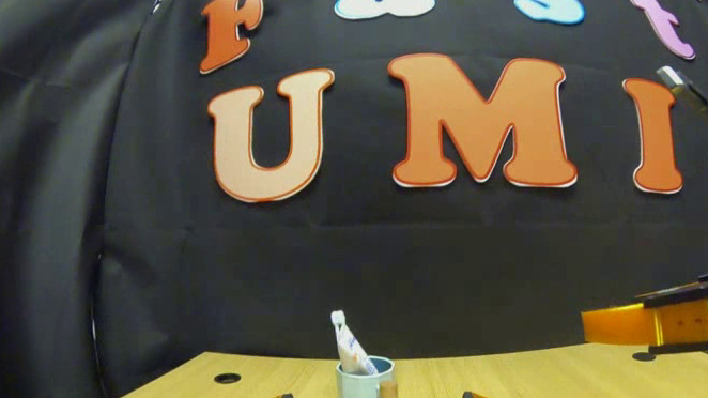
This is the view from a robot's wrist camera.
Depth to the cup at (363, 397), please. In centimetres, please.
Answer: Around 29.8 centimetres.
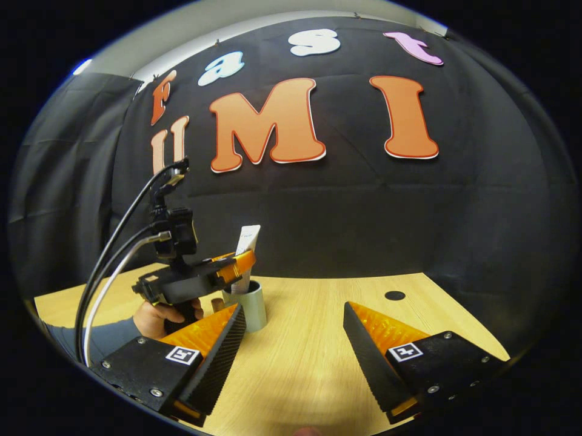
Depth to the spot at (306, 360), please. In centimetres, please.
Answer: Around 22.6 centimetres.
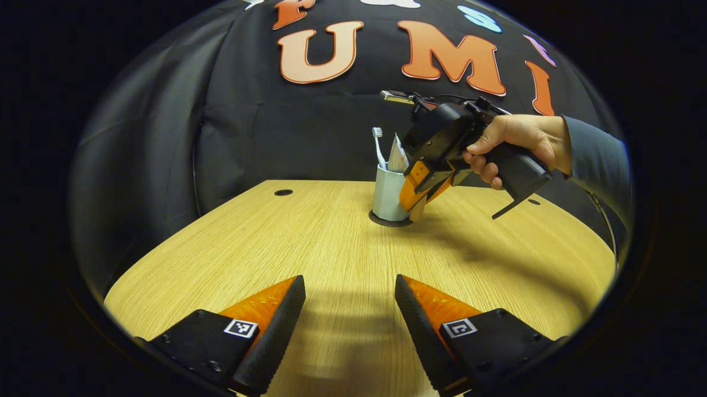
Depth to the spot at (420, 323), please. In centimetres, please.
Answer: Around 7.8 centimetres.
